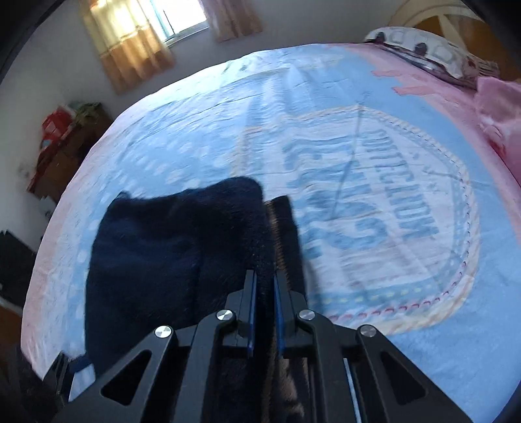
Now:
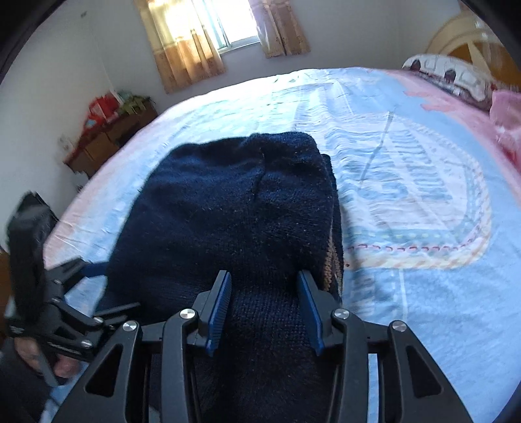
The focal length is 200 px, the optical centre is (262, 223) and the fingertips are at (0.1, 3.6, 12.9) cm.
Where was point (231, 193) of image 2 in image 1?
[169, 293]
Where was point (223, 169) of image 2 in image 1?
[159, 247]
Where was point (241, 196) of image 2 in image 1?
[180, 301]
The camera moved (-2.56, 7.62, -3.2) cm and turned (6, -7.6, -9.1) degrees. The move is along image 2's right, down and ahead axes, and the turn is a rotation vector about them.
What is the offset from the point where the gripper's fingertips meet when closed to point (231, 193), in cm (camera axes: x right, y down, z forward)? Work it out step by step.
Same point in image 1: (169, 293)
Lens distortion: large, but it mostly cancels out here
With the camera's turn undone = (169, 293) rotated by (-6, 7.6, 9.1) degrees = (186, 299)
Parallax in y = 299 - 193 = 106 px
Pixels from centre = 299 - 223 = 76 px
Depth = (focal length * move down - pixels from centre * move ahead) / parallax = (200 * 7.62 - 76 * (-3.2)) / 106 = (1524 - (-243.2)) / 106 = 1767.2 / 106 = 16.7 cm
Right of the camera = (x - centre x) * depth / focal length = (231 - 262) * 16.7 / 200 = -2.6 cm
Down from the camera = (y - centre y) * depth / focal length = (193 - 223) * 16.7 / 200 = -2.5 cm
Offset = (right, down, depth) - fingertips = (-2.6, -2.5, 16.7) - (0.1, 3.6, 12.9) = (-2.7, -6.1, 3.8) cm
Between the fingers? no
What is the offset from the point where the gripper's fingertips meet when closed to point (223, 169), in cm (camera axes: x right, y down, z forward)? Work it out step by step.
Same point in image 1: (159, 247)
Lens distortion: large, but it mostly cancels out here
With the camera's turn undone = (159, 247) rotated by (-6, 7.6, 9.1) degrees = (185, 253)
Parallax in y = 253 - 169 = 84 px
Pixels from centre = 253 - 223 = 30 px
Depth = (focal length * move down - pixels from centre * move ahead) / parallax = (200 * 7.62 - 30 * (-3.2)) / 84 = (1524 - (-96)) / 84 = 1620 / 84 = 19.3 cm
Right of the camera ~ -3.9 cm
Down from the camera ~ -5.5 cm
Offset = (right, down, depth) - fingertips = (-3.9, -5.5, 19.3) - (0.1, 3.6, 12.9) = (-4.0, -9.1, 6.4) cm
Between the fingers? no
